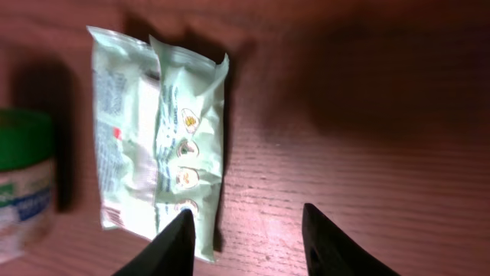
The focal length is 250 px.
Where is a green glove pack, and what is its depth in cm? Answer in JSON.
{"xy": [158, 94], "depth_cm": 12.0}
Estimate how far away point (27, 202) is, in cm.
14.7
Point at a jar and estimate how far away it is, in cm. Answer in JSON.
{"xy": [26, 126], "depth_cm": 14.4}
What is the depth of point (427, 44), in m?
0.111
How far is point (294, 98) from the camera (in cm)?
13.1
